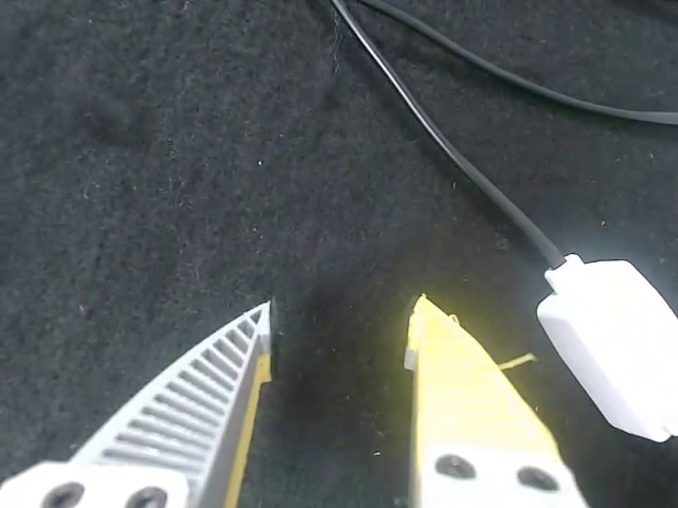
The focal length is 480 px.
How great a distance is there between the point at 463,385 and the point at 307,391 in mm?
60

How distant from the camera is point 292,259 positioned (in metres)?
0.14

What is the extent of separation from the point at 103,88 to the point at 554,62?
14.4 centimetres

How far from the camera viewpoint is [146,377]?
136 millimetres

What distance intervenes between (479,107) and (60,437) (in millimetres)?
158

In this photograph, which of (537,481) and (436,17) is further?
(436,17)

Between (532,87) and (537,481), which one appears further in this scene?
(532,87)

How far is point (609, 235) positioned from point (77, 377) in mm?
167

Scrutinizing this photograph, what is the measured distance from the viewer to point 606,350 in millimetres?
134

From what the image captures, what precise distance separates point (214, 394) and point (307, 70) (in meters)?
0.10

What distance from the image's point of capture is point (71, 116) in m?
0.14

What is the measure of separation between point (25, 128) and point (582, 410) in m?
0.19

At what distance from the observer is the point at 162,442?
0.09m

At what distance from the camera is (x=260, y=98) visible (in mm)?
149

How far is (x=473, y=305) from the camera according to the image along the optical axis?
150 millimetres

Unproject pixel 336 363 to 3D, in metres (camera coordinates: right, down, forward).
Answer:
(0.003, 0.035, 0.143)

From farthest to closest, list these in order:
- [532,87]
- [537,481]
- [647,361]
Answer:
1. [532,87]
2. [647,361]
3. [537,481]

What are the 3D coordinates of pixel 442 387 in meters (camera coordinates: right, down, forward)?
(0.022, 0.027, 0.093)

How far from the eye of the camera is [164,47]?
0.481ft

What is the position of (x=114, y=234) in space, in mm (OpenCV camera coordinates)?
(-61, -3, 140)

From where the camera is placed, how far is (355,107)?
0.499ft

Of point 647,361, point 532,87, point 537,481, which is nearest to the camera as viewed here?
point 537,481

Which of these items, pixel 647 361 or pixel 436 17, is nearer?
pixel 647 361
